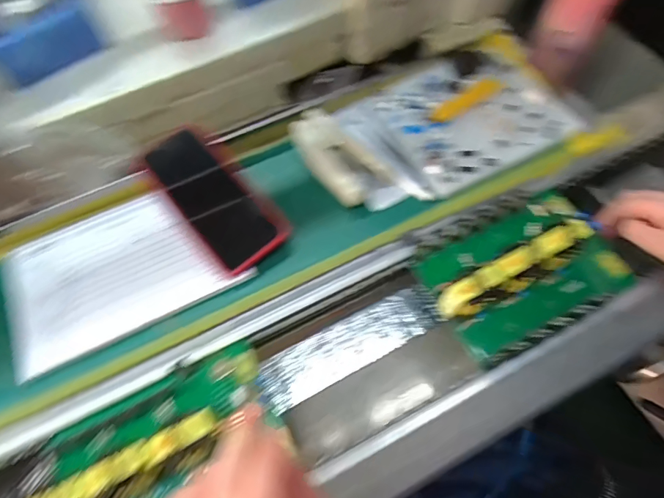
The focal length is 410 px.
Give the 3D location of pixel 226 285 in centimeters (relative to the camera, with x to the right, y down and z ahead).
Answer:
(-9.9, 3.4, 38.3)

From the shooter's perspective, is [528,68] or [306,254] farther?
[528,68]

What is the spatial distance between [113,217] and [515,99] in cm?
44.8

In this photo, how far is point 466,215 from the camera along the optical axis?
1.327 feet

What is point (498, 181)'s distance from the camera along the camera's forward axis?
0.427 meters

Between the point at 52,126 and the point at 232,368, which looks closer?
the point at 232,368

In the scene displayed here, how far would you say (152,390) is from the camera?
358mm

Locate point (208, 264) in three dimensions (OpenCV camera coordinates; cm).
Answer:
(-11.6, 1.4, 38.6)

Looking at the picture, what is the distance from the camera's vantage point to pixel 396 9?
0.515 m

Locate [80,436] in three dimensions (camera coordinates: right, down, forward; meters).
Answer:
(-0.208, 0.154, 0.338)

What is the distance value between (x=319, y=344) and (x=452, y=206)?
8.43 inches

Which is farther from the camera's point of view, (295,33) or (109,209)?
(295,33)

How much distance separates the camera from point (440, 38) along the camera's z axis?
0.596 meters

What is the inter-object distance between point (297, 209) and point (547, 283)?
25.2 centimetres

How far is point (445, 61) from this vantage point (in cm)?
47.8

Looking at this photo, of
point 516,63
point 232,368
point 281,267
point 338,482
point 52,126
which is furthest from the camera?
point 516,63

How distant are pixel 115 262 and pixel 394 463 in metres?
0.306

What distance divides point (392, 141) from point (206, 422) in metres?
0.336

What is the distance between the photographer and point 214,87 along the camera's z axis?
50.9 cm

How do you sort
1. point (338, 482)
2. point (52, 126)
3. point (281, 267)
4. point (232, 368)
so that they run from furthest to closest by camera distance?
point (52, 126) → point (281, 267) → point (232, 368) → point (338, 482)

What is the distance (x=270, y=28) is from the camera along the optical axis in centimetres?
52.7

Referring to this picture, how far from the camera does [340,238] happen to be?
16.31 inches

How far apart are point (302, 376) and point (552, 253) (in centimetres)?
28.6
